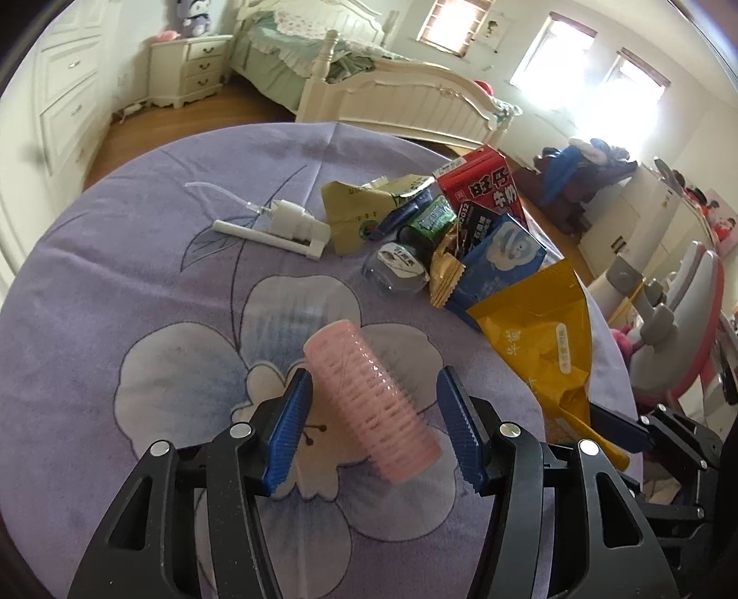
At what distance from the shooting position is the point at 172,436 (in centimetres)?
9.0

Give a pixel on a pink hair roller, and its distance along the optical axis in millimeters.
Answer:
[369, 401], 108 millimeters

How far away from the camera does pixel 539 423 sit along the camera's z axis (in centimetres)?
15.3

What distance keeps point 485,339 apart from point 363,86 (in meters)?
1.464

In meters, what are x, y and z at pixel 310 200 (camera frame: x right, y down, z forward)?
(-0.046, -0.081, 0.201)

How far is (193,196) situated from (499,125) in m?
2.606

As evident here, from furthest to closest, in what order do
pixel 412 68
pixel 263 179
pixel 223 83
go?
pixel 223 83, pixel 412 68, pixel 263 179

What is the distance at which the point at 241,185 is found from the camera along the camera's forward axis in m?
0.182

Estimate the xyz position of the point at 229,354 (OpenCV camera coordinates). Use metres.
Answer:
(-0.067, 0.022, 0.122)

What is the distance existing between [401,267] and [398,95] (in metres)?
1.587

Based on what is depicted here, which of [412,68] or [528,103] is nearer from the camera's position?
[412,68]

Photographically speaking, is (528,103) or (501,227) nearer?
(501,227)

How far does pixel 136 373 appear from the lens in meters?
0.097

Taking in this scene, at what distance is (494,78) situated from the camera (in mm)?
2381

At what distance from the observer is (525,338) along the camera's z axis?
0.117 m

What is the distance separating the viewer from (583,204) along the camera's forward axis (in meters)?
2.038

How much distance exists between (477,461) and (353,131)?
33.6cm

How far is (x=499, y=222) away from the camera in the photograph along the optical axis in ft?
0.556

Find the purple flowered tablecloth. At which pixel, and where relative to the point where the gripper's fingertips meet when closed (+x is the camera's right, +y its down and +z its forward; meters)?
(139, 277), offset (-0.129, -0.052, -0.011)
